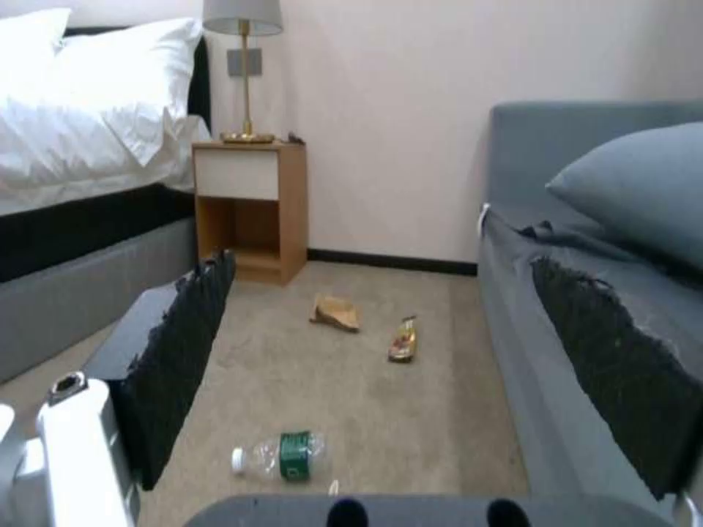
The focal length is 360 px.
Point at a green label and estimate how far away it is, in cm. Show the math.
Pixel: (294, 454)
Endpoints: (280, 456), (308, 456)
Span in pixels = 308 - 280 = 28 px
Actual span ≈ 5.5 cm
Depth = focal length × actual span / span in pixels = 360 × 5.5 / 28 = 70.7 cm
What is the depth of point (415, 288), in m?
1.550
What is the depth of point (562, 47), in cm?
141.7
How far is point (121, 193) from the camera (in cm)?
123.5
